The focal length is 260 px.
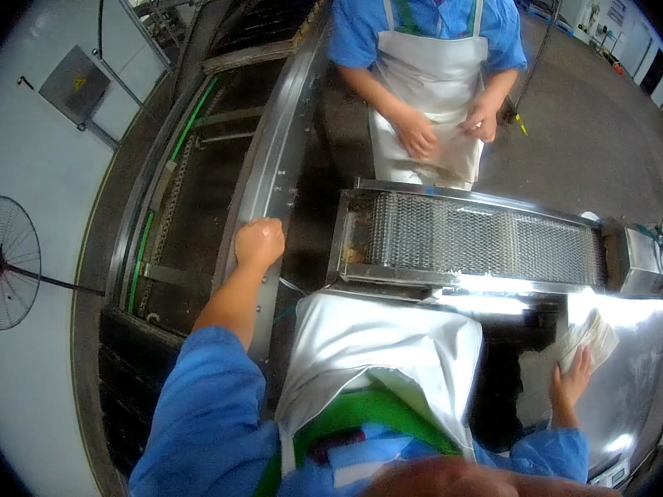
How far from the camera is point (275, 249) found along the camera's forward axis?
0.460 metres

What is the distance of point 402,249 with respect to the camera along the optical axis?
0.483 metres

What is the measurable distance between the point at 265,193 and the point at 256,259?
155 mm

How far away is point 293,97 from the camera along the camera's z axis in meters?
0.569

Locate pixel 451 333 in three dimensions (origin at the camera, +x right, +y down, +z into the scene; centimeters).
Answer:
(29.0, 20.7, 54.3)

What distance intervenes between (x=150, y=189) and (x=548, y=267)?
3.405ft

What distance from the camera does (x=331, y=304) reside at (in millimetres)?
624

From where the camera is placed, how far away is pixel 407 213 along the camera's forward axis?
0.505 m

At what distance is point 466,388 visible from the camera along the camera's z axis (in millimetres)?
450

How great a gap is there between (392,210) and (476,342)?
1.311 feet

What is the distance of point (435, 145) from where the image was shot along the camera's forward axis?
0.533 metres

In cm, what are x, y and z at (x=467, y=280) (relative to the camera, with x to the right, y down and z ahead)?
(27.0, 6.4, 44.9)

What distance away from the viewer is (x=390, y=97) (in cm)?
52.3

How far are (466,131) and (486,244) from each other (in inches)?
10.03

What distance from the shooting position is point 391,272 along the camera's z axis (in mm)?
477

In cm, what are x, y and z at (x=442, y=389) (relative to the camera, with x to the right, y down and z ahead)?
(23.6, 29.8, 44.2)
